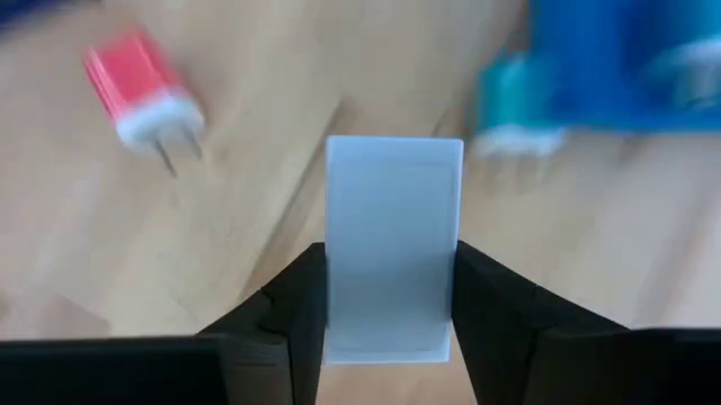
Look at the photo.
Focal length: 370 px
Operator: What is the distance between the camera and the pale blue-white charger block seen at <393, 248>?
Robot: Somewhere near 9.5 centimetres.
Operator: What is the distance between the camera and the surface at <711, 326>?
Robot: Somewhere near 16.7 centimetres.
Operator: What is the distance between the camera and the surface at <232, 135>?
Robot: Somewhere near 17.0 centimetres.
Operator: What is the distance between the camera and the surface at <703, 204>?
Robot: Somewhere near 17.0 centimetres.
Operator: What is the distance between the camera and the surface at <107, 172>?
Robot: Somewhere near 16.9 centimetres.
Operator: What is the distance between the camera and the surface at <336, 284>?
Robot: Somewhere near 9.6 centimetres.
